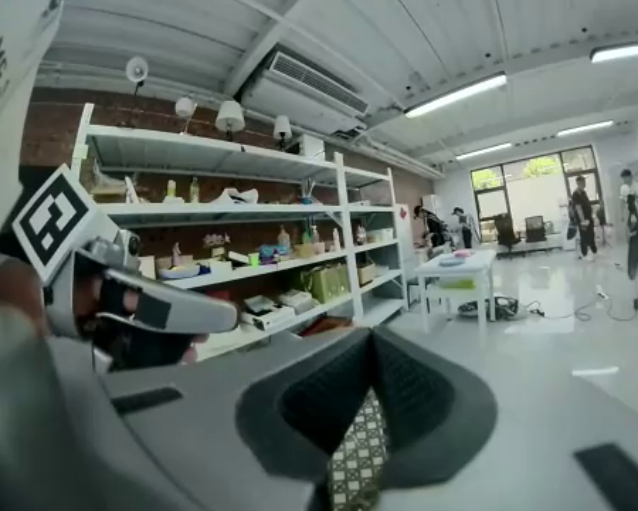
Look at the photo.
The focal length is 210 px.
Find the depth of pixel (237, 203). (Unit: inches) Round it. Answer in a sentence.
From the viewpoint of this photo, pixel (237, 203) is 58 in away.

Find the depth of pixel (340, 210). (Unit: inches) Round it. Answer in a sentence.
From the viewpoint of this photo, pixel (340, 210) is 78 in away.

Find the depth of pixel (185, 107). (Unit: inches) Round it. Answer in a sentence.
From the viewpoint of this photo, pixel (185, 107) is 47 in away.

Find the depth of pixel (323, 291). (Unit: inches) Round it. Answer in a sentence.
From the viewpoint of this photo, pixel (323, 291) is 72 in away.

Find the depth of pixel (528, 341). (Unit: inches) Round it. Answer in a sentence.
From the viewpoint of this photo, pixel (528, 341) is 51 in away.

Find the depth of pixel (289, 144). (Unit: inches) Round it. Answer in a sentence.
From the viewpoint of this photo, pixel (289, 144) is 75 in away.

